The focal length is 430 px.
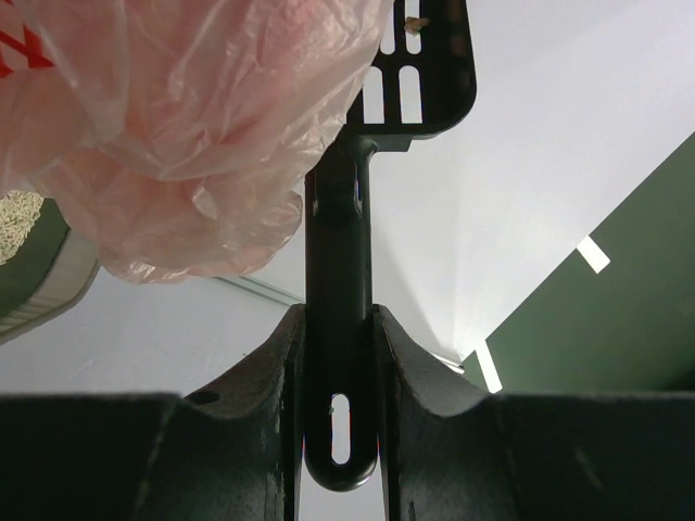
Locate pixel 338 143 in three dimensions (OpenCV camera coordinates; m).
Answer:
(-0.002, -0.036, 0.130)

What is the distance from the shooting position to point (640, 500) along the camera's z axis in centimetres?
2.9

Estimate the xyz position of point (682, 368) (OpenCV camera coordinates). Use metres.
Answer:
(1.895, 0.604, 2.361)

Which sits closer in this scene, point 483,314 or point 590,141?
point 590,141

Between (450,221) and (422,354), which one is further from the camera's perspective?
(450,221)

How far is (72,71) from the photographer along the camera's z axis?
0.281ft

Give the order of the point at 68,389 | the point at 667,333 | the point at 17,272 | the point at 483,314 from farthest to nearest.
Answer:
the point at 667,333 > the point at 483,314 > the point at 68,389 > the point at 17,272

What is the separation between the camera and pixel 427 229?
35.62 inches

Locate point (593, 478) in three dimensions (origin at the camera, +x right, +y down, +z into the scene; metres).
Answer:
(0.018, 0.016, 0.030)

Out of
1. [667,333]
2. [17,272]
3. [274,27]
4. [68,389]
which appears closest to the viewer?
[274,27]

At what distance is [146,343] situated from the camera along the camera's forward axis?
2.343 feet

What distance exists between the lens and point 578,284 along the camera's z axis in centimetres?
198.2

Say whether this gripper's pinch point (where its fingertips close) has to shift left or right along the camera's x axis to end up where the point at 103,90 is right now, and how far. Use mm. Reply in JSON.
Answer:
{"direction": "left", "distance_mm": 48}

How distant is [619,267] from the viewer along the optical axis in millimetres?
1919

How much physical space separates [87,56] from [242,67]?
3.2cm

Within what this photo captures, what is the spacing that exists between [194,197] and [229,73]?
28mm

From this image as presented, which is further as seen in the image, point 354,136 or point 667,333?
point 667,333

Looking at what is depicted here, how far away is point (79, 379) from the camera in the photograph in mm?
611

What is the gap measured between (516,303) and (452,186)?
0.38 metres

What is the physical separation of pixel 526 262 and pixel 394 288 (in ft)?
1.00

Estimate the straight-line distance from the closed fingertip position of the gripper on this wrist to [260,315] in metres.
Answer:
0.79

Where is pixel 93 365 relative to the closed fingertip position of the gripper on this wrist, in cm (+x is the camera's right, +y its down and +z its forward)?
(-38.0, 14.0, 48.9)

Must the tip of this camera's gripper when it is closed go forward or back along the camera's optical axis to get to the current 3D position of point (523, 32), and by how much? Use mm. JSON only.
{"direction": "forward", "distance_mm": 526}

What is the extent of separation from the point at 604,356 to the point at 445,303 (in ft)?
5.73

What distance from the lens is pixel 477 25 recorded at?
66.9 centimetres

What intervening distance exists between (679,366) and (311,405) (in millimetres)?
2956

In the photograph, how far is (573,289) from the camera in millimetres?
2000
